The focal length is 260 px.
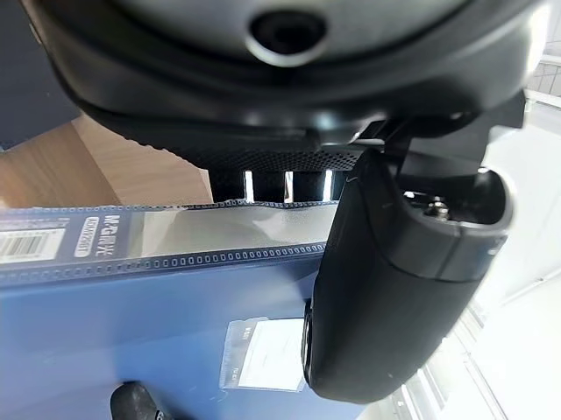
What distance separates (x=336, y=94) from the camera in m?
0.052

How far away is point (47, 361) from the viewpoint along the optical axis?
10.7 centimetres

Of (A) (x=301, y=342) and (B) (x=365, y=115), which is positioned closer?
(B) (x=365, y=115)

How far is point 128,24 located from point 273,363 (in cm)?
12.3

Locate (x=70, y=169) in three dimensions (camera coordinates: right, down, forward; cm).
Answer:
(-51.4, -11.8, 61.4)

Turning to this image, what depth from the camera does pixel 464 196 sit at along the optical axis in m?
0.061

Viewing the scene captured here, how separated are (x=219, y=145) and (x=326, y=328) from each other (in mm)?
64

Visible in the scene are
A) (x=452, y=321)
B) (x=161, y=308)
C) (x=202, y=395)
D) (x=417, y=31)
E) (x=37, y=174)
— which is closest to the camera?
(x=417, y=31)

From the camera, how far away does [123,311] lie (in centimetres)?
10.0

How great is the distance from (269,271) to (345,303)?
0.031 meters

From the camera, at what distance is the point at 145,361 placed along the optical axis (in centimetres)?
12.1

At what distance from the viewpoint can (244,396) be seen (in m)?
0.131

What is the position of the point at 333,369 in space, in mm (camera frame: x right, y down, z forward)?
(13, 49, 87)

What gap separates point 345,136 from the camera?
6.3 cm

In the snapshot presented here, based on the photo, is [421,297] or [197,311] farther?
[197,311]

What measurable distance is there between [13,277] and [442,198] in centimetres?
12.6

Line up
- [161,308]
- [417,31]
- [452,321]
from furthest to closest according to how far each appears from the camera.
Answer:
[161,308] → [452,321] → [417,31]

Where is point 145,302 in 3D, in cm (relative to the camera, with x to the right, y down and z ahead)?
(-5.5, 3.1, 9.9)

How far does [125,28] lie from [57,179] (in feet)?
2.357

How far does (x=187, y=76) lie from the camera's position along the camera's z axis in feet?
0.165

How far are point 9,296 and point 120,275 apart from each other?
32mm

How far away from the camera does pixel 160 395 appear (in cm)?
12.6

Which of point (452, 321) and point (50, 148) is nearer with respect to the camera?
point (452, 321)
